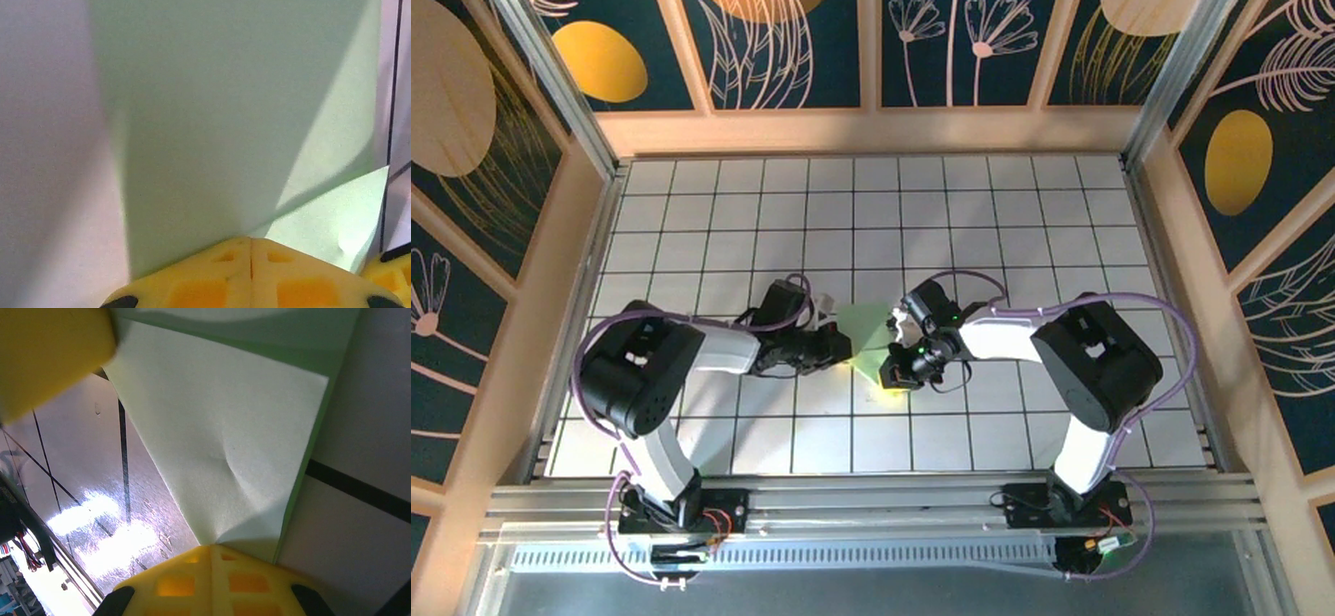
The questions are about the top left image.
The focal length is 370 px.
The separation between the fingertips and the sheet near <224, 65> measures 0.05 meters.
